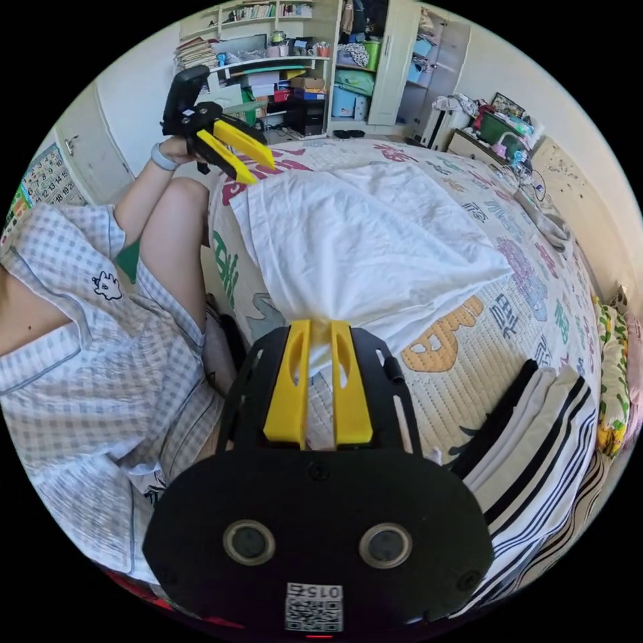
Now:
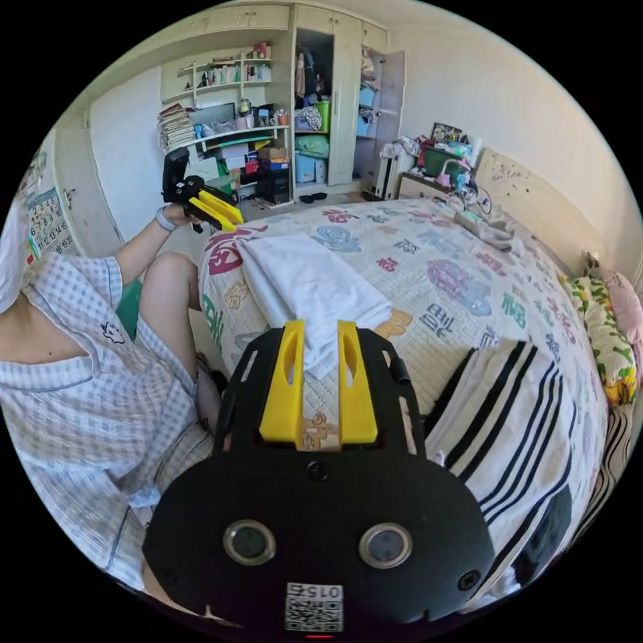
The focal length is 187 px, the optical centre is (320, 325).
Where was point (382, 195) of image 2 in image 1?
[428, 145]
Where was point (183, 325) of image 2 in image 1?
[192, 264]
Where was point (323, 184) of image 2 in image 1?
[362, 122]
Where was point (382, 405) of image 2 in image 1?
on the gripper
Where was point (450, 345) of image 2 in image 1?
[512, 351]
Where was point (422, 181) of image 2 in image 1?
[476, 143]
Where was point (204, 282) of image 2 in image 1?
[215, 215]
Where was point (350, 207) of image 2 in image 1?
[405, 147]
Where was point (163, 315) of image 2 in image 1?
[163, 256]
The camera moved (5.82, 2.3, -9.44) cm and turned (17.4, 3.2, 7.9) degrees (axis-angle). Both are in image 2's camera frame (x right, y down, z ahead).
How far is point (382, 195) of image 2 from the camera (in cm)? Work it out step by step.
Match in image 1: (428, 145)
Lens distortion: too large to triangulate
Depth by eye ≈ 184.8 cm
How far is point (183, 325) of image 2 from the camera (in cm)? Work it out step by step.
Match in image 1: (192, 264)
Lens distortion: too large to triangulate
Depth by eye ≈ 49.4 cm
